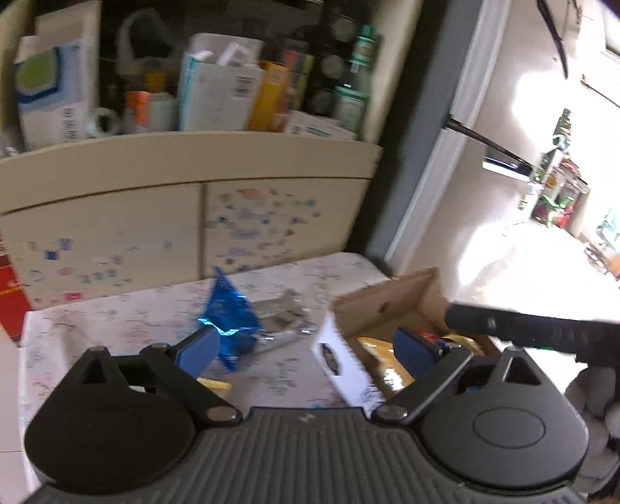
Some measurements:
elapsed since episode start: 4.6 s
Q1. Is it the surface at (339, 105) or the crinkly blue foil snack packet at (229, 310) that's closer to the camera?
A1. the crinkly blue foil snack packet at (229, 310)

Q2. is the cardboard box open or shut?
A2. Open

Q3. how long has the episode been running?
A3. 4.6 s

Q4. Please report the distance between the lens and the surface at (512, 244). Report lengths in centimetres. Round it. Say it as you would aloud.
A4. one hundred seventy-six centimetres

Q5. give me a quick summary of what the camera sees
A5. A black gripper over a patterned white surface with shiny packets and a cardboard box, next to a cream cabinet with a cluttered shelf.

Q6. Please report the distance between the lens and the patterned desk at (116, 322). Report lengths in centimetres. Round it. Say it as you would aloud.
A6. thirty centimetres

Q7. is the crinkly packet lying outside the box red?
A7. No, it's blue.

